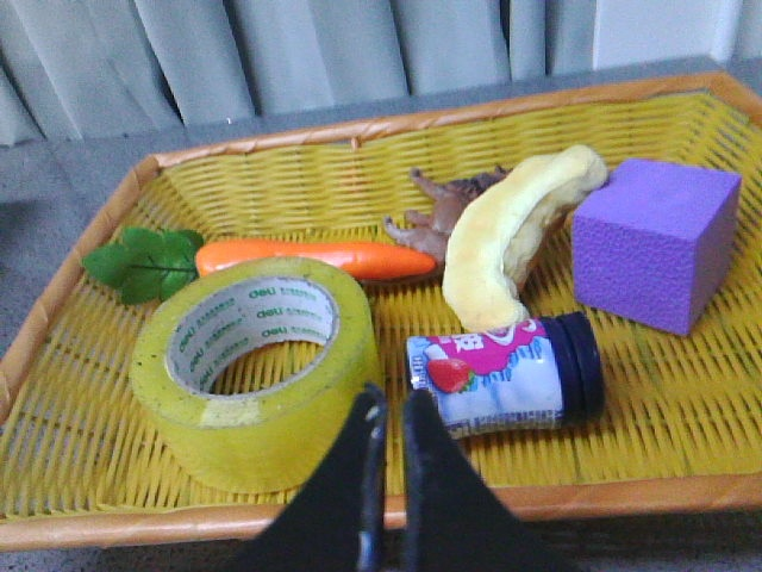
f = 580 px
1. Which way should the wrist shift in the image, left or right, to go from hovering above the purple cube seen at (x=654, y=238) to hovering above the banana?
Left.
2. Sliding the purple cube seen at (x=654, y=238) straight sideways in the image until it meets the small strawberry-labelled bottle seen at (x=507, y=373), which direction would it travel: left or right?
Left.
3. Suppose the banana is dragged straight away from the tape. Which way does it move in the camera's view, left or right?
Right.
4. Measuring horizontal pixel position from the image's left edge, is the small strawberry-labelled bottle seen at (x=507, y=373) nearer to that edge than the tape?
No.
